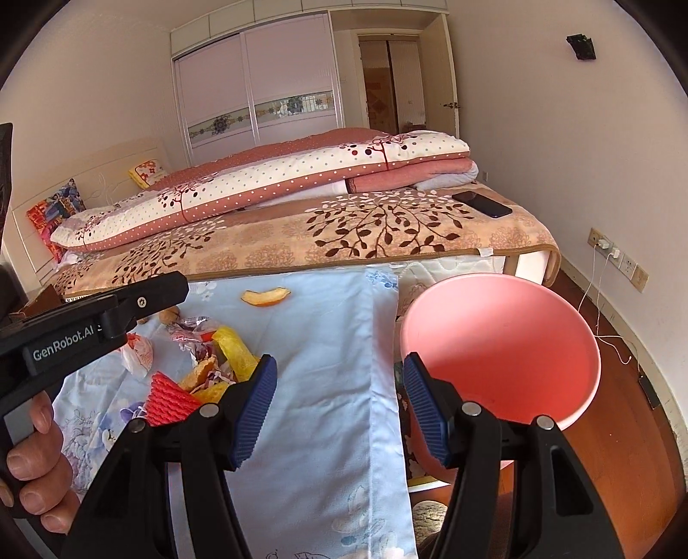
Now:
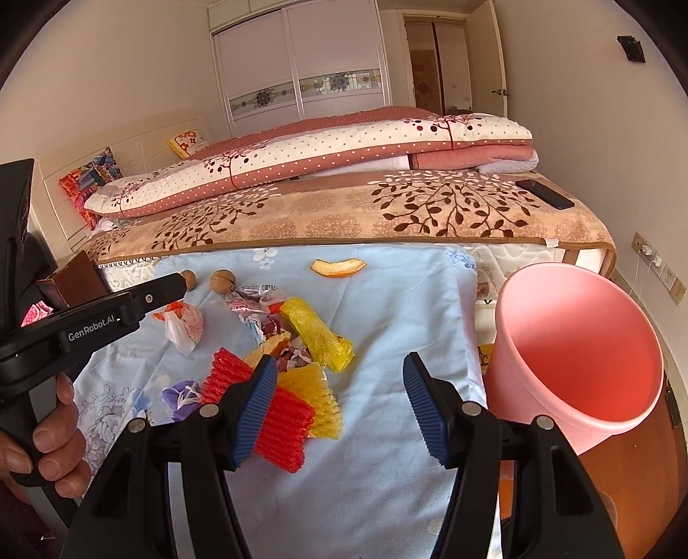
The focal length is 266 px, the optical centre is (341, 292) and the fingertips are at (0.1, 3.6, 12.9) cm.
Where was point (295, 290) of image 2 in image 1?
[227, 319]
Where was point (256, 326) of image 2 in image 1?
[191, 353]
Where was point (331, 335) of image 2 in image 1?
[251, 358]
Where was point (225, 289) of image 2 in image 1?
[170, 321]
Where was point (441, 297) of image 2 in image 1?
[355, 318]
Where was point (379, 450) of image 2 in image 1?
[291, 456]
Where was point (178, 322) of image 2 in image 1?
[131, 352]
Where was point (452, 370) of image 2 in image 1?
[357, 385]
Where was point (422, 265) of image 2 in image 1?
[341, 289]
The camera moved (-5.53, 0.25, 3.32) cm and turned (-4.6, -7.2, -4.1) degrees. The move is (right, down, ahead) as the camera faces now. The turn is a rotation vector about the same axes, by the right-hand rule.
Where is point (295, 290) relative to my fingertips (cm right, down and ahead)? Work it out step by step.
Match in image 1: (227, 319)
Lens distortion: too large to triangulate
Estimated depth ≈ 33.7 cm
Right of the camera = (x - centre x) * depth / focal length = (295 - 341) * 33.7 / 266 = -5.8 cm
Down from the camera = (y - centre y) * depth / focal length = (290 - 292) * 33.7 / 266 = -0.3 cm
Offset = (right, down, depth) - fingertips = (-5.8, -0.3, 33.7) - (0.1, 3.6, 12.9) = (-5.9, -3.9, 20.8) cm
Between the fingers? no
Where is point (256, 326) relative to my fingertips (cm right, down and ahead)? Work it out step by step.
Match in image 1: (191, 353)
Lens distortion: too large to triangulate
Estimated depth ≈ 24.6 cm
Right of the camera ≈ -8.2 cm
Down from the camera ≈ 3.3 cm
Offset = (right, down, depth) - fingertips = (-8.2, 3.3, 24.6) - (0.1, 3.6, 12.9) = (-8.3, -0.3, 11.7) cm
Between the fingers? no
